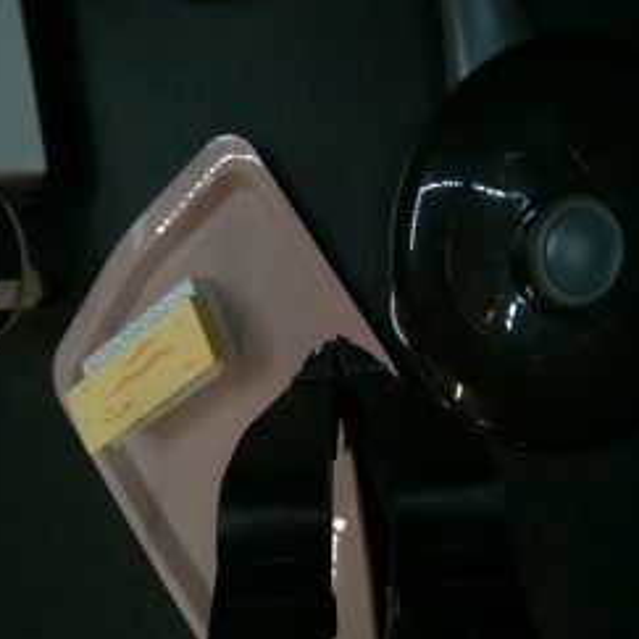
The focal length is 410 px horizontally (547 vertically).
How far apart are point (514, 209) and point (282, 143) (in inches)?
4.04

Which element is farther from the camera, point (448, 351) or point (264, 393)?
point (264, 393)

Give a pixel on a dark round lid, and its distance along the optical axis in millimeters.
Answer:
(545, 240), 130 millimeters

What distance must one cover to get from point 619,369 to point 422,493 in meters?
0.114

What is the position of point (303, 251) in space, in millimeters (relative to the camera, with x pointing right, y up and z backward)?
(-7, 23, -185)

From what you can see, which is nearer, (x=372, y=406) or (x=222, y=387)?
(x=372, y=406)

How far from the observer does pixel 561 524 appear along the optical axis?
17.8cm

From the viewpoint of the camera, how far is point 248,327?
201mm

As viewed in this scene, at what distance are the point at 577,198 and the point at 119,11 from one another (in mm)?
216

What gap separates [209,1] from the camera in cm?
19.4

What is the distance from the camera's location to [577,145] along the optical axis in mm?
140

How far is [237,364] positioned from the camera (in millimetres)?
201

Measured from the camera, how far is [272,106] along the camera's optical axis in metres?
0.191

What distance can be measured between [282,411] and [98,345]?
0.158 m

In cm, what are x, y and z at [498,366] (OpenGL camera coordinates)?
(6.6, -1.3, -15.3)

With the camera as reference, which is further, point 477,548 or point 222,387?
point 222,387

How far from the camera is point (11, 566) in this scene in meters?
0.245

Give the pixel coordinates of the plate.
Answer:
(206,437)

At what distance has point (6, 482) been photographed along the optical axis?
0.242 metres
